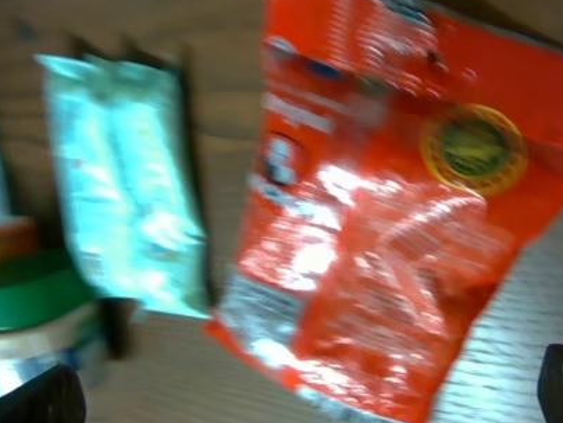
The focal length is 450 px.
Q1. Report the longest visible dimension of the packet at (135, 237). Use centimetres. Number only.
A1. 12.4

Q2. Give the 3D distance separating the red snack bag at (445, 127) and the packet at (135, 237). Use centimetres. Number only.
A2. 15.4

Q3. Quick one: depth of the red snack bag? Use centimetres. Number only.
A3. 13.4

